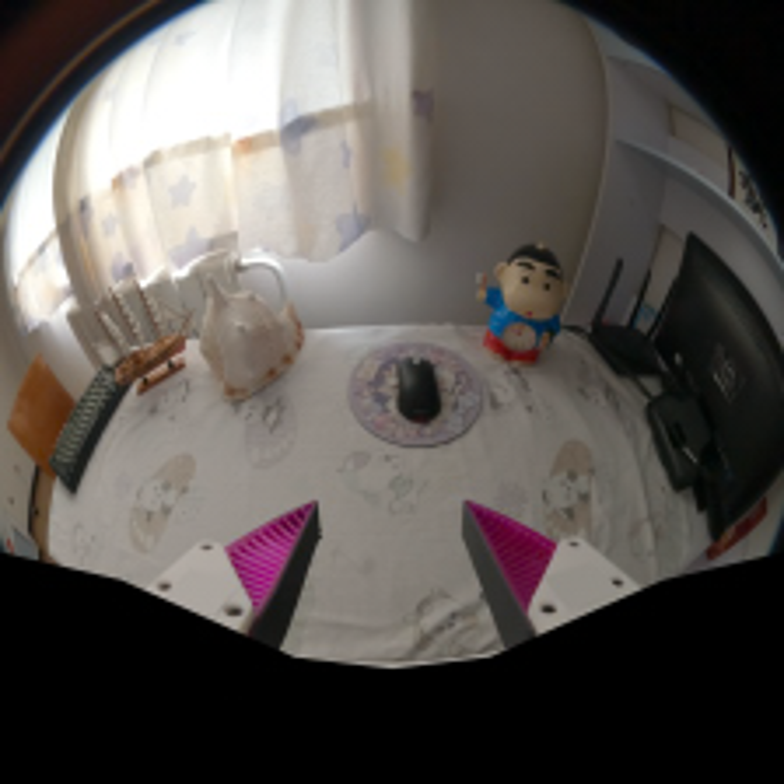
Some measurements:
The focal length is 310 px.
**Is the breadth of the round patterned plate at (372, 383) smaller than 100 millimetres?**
no

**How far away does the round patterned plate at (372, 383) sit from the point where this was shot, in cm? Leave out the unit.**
51.7

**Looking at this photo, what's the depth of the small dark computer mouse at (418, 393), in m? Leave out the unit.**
0.469

